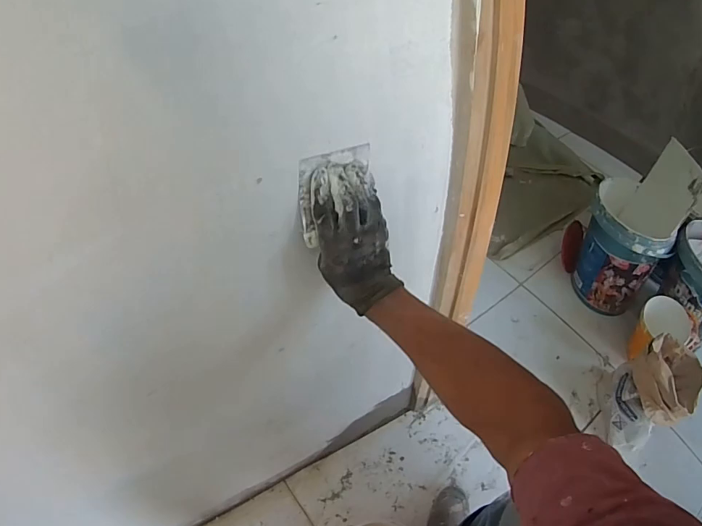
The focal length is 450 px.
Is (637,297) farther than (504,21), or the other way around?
(637,297)

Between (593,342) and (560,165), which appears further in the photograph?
(560,165)

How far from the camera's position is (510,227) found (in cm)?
164.4

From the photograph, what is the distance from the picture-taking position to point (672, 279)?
48.01 inches

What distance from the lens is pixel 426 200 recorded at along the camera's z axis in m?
0.650

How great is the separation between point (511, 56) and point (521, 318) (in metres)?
0.987

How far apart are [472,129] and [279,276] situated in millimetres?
333

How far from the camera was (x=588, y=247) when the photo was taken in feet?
4.258

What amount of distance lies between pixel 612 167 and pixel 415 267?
1961 mm

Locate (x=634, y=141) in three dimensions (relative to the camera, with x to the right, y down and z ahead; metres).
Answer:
(1.714, -0.707, 2.189)

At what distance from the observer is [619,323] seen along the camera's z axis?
4.420 ft

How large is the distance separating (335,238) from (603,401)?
42.34 inches

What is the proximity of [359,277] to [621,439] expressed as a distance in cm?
98.9

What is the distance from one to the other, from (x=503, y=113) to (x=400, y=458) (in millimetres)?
834

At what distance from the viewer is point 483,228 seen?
737 millimetres

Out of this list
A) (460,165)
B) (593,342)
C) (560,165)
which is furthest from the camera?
(560,165)

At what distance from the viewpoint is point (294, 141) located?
0.456 meters

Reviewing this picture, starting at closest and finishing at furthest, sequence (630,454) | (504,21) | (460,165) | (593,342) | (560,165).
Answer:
(504,21) < (460,165) < (630,454) < (593,342) < (560,165)

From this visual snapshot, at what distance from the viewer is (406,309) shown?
1.710 ft

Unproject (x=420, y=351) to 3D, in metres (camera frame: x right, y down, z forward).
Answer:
(0.079, 0.097, 0.489)

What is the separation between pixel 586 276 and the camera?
1329 mm

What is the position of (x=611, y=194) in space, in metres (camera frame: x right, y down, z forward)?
(0.863, -0.223, 1.269)

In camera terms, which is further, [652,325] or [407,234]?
[652,325]
